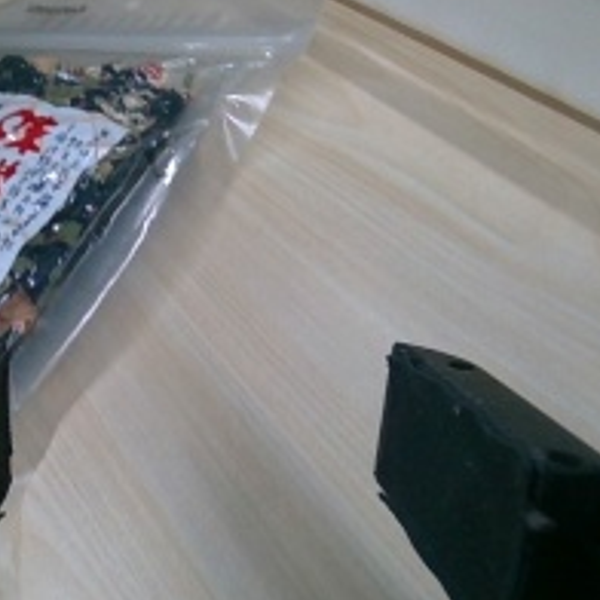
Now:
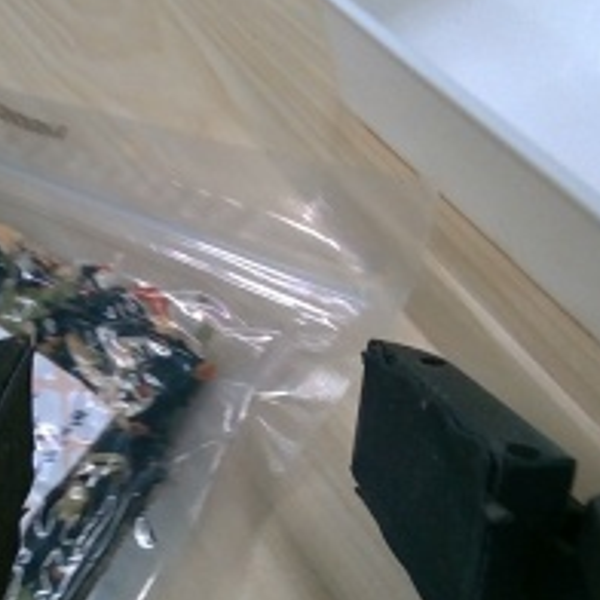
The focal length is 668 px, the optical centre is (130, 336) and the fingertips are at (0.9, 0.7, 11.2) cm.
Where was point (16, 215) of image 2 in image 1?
[53, 55]
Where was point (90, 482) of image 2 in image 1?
[114, 159]
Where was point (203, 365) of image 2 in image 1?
[187, 97]
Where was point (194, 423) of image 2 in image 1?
[183, 119]
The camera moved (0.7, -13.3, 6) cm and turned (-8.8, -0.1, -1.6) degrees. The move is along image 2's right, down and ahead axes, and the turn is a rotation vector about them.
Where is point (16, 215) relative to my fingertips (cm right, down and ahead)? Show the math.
Match in image 1: (53, 55)
Lens distortion: small
Corrected for the turn = (53, 55) rotated by (8.8, 0.1, 1.6) degrees = (58, -77)
Disparity in y = -77 - 215 = -292 px
Pixels from centre = -77 - 336 = -413 px
Depth = (focal length × move down - pixels from centre × move ahead) / disparity = (668 × (-13.3) - (-413) × 6) / (-292) = (-8884.4 - (-2478)) / (-292) = -6406.4 / (-292) = 21.9 cm
Right of the camera = (x - centre x) × depth / focal length = (16 - 130) × 21.9 / 668 = -3.7 cm
Down from the camera = (y - centre y) × depth / focal length = (215 - 336) × 21.9 / 668 = -4.0 cm
Offset = (right, down, depth) - fingertips = (-3.7, -4.0, 21.9) - (0.9, 0.7, 11.2) = (-4.6, -4.7, 10.7) cm
Would the fingertips close on that exact spot? no
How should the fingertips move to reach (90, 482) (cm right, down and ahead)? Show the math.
Match in image 1: (114, 159)
Lens distortion: small
Corrected for the turn = (114, 159) rotated by (8.8, 0.1, 1.6) degrees = (121, 43)
Disparity in y = 43 - 482 = -439 px
Pixels from centre = 43 - 336 = -293 px
Depth = (focal length × move down - pixels from centre × move ahead) / disparity = (668 × (-13.3) - (-293) × 6) / (-439) = (-8884.4 - (-1758)) / (-439) = -7126.4 / (-439) = 16.2 cm
Right of the camera = (x - centre x) × depth / focal length = (90 - 130) × 16.2 / 668 = -1.0 cm
Down from the camera = (y - centre y) × depth / focal length = (482 - 336) × 16.2 / 668 = 3.5 cm
Offset = (right, down, depth) - fingertips = (-1.0, 3.5, 16.2) - (0.9, 0.7, 11.2) = (-1.9, 2.8, 5.0) cm
Would the fingertips close on that exact spot? no
